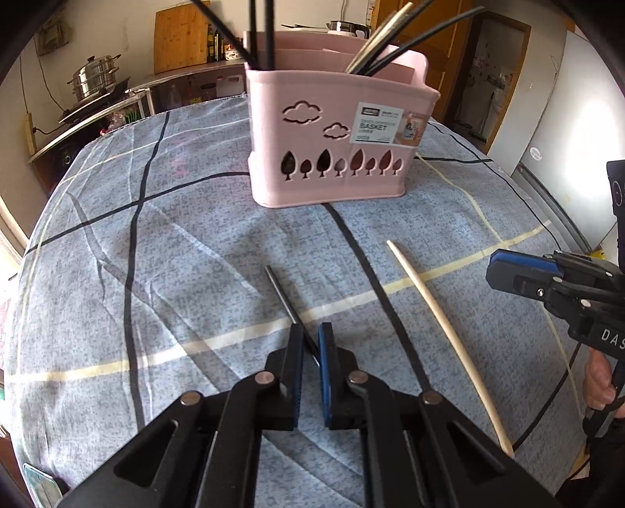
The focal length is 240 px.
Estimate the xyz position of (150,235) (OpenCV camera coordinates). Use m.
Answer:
(-0.126, -0.026, 0.160)

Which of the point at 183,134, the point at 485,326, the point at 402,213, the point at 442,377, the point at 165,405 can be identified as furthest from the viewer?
the point at 183,134

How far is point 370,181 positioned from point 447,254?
9.2 cm

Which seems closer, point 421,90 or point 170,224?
point 421,90

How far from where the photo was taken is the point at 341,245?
17.0 cm

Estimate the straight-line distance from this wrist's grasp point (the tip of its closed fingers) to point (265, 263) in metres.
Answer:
0.053

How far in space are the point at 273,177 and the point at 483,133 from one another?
4.289m

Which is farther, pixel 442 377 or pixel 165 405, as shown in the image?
pixel 442 377

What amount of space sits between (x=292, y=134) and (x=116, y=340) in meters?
0.180

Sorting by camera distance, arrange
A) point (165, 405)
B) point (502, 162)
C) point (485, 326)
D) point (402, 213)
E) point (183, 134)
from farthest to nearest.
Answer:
point (502, 162), point (183, 134), point (402, 213), point (485, 326), point (165, 405)

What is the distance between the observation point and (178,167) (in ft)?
0.700

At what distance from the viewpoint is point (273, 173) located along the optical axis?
17.1cm

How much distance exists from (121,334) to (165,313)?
1.44 inches

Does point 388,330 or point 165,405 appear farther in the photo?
point 388,330

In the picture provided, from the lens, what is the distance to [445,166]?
0.269 metres

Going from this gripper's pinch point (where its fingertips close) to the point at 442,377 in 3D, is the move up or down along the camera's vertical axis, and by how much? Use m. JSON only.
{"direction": "down", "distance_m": 0.031}

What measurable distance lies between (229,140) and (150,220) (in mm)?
145

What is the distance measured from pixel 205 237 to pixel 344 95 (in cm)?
13.9

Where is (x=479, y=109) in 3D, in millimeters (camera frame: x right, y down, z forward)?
(2552, -2394, 2311)

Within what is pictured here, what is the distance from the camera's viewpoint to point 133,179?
202 mm

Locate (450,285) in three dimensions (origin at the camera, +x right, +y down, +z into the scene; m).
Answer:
(0.107, 0.013, 0.158)

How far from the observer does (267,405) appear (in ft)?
0.233

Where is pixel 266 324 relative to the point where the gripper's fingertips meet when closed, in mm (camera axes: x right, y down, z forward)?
(-24, -3, 1)

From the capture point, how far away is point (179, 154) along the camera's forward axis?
0.230 meters

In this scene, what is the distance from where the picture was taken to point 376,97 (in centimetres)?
13.0

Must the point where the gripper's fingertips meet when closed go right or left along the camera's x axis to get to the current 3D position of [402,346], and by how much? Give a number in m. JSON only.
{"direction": "right", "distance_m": 0.056}

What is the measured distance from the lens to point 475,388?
0.114 m
